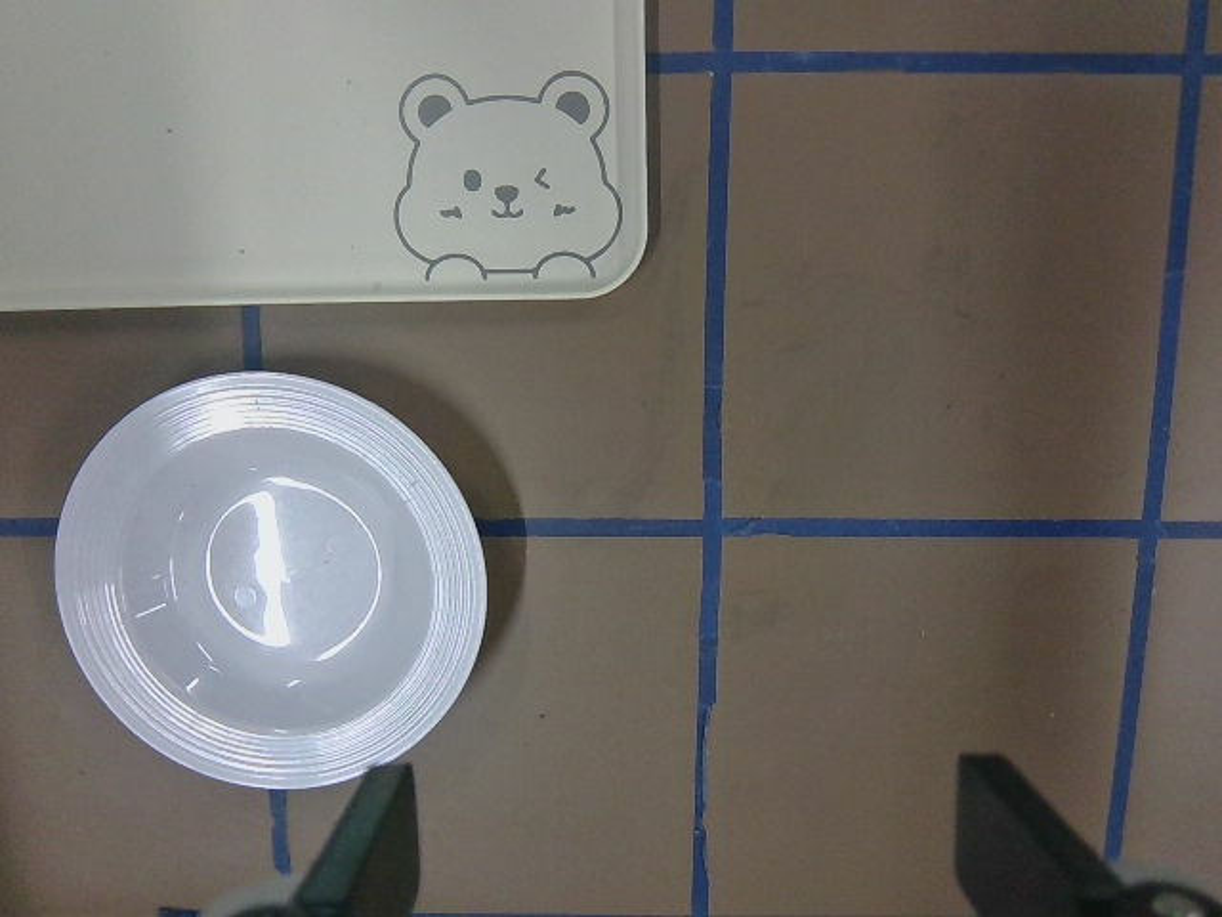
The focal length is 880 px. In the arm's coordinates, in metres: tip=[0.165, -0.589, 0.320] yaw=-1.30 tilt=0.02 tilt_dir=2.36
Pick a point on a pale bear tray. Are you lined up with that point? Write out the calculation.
Pale bear tray: pixel (218, 151)
Where the gripper would land: (649, 504)
Gap right in the image ≈ -0.217 m
Gap up in the image ≈ 0.187 m
Image right, in the arm's axes = (cos(yaw), sin(yaw)) = (cos(-1.30), sin(-1.30)) = (0.267, -0.964)
Image up, in the arm's axes = (-sin(yaw), cos(yaw)) = (0.964, 0.267)
Move = gap right · image right + gap up · image up = -0.217 · (0.267, -0.964) + 0.187 · (0.964, 0.267) = (0.122, 0.259) m
Target = tip + move = (0.165, -0.589) + (0.122, 0.259) = (0.287, -0.330) m
Length of the move = √(0.122² + 0.259²) = 0.286 m
Lined up (within 0.02 m)? 0.286 ≥ 0.02, so no
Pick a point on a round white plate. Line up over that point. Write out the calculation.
Round white plate: pixel (273, 583)
Where the gripper would land: (649, 504)
Gap right in the image ≈ -0.206 m
Gap up in the image ≈ -0.040 m
Image right, in the arm's axes = (cos(yaw), sin(yaw)) = (cos(-1.30), sin(-1.30)) = (0.267, -0.964)
Image up, in the arm's axes = (-sin(yaw), cos(yaw)) = (0.964, 0.267)
Move = gap right · image right + gap up · image up = -0.206 · (0.267, -0.964) + (-0.040) · (0.964, 0.267) = (-0.094, 0.188) m
Target = tip + move = (0.165, -0.589) + (-0.094, 0.188) = (0.071, -0.401) m
Length of the move = √((-0.094)² + 0.188²) = 0.210 m
Lined up before moving (within 0.02 m)? 0.210 ≥ 0.02, so no
